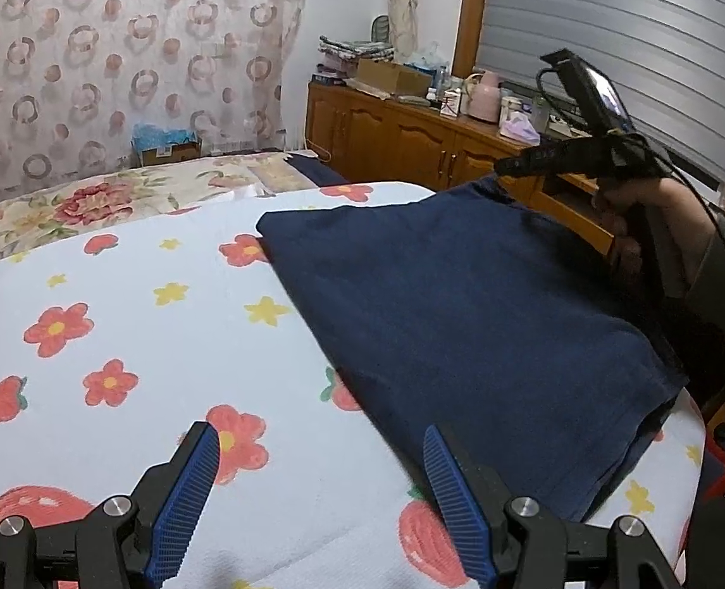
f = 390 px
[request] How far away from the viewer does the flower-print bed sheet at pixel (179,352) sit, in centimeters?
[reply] 20.6
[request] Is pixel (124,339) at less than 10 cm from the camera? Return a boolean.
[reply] False
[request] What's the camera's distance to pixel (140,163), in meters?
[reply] 1.526
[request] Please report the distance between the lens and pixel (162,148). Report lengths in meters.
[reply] 1.540
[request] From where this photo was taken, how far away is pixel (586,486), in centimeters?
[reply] 16.0
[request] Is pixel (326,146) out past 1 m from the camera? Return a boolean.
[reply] True
